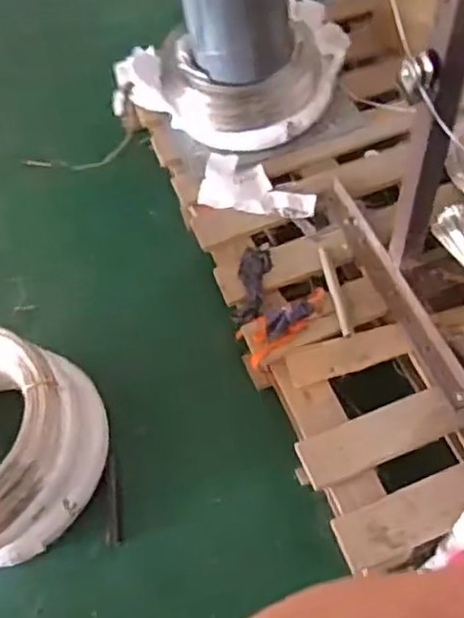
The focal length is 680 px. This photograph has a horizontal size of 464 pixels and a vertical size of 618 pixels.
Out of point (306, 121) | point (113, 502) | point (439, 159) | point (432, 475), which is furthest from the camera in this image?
point (306, 121)

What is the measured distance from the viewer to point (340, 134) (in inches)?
64.80

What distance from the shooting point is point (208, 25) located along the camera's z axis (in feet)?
4.753

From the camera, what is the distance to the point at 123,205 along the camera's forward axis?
1698mm

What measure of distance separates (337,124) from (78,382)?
856 millimetres

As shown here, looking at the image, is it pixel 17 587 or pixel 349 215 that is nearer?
pixel 17 587

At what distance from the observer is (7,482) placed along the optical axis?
1.275 m

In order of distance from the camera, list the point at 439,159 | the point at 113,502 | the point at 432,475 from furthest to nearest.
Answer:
the point at 113,502
the point at 432,475
the point at 439,159

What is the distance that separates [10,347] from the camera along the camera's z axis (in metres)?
1.302

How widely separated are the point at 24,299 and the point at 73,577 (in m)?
0.639

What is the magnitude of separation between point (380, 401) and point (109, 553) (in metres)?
0.626

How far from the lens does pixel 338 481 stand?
4.115 feet

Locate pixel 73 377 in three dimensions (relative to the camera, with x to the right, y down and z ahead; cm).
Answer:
(-31.5, 13.5, 138.3)

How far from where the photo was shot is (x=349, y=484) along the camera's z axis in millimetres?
1254

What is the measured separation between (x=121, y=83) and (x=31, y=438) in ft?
3.125

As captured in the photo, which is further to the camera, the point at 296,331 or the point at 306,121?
the point at 306,121

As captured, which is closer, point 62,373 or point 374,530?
point 374,530

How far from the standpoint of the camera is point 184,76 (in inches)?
63.24

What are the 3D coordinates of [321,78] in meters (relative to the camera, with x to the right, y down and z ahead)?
(0.218, -0.562, 1.639)

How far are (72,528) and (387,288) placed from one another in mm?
812

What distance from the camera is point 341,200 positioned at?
1.521 metres

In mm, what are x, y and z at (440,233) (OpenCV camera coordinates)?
(432, -157, 1380)

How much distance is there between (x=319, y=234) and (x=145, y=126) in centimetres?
54.6
